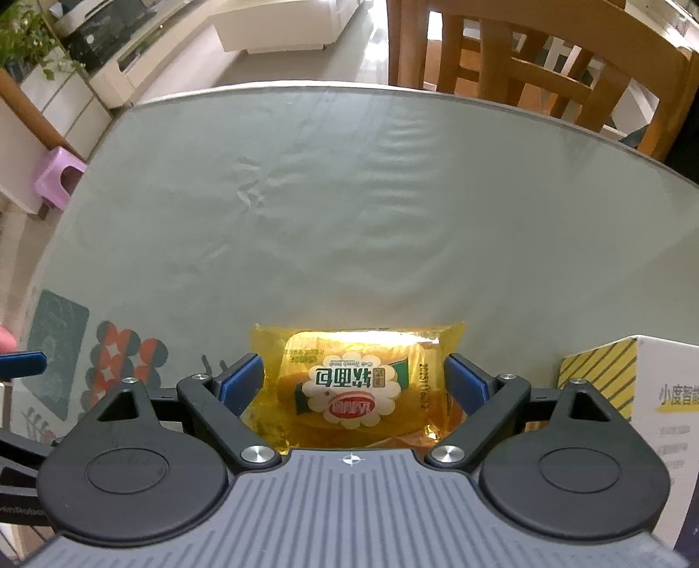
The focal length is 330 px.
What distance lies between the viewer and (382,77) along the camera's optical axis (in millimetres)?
1334

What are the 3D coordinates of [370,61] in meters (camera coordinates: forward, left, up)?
(1.388, -0.080, 1.122)

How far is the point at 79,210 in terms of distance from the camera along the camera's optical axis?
0.24m

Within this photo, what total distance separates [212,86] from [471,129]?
1.79 m

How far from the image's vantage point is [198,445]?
55 millimetres

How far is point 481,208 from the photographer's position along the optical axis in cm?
20.0

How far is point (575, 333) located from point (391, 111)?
0.21 meters

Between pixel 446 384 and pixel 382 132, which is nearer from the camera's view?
pixel 446 384

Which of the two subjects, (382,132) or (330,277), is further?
(382,132)

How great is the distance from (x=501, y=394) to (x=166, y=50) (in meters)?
2.62

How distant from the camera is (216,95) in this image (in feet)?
0.88

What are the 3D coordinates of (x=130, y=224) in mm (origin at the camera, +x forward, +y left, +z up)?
(220, 186, 47)

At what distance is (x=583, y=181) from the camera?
0.668 ft

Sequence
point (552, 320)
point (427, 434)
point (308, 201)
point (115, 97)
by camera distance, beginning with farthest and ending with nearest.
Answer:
point (115, 97) → point (308, 201) → point (552, 320) → point (427, 434)

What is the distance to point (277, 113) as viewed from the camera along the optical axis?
0.25m

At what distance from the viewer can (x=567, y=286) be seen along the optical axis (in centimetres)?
17.7

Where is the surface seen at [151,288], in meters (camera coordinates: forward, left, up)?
(0.198, 0.144, -0.005)

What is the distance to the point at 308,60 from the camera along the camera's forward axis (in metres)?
1.44

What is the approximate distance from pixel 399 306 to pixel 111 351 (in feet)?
0.68

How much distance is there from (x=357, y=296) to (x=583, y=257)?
6.19 inches

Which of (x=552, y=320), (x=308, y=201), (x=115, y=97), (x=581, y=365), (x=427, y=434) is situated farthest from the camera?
(x=115, y=97)

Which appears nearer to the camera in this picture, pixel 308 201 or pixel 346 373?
pixel 346 373

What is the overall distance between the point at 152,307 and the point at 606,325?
1.009 ft
